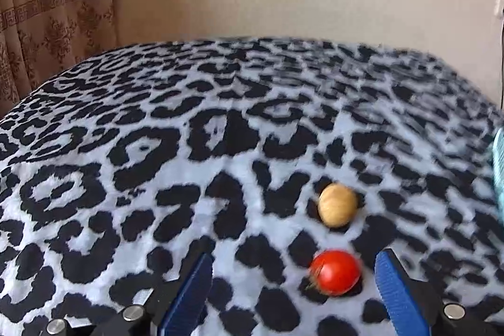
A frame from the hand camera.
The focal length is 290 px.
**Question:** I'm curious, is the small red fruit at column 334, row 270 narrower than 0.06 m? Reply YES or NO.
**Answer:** YES

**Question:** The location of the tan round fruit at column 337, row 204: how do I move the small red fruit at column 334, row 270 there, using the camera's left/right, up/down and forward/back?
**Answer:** 0.006 m right, 0.032 m up and 0.037 m forward

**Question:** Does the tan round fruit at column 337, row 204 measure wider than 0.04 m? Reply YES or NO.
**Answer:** NO

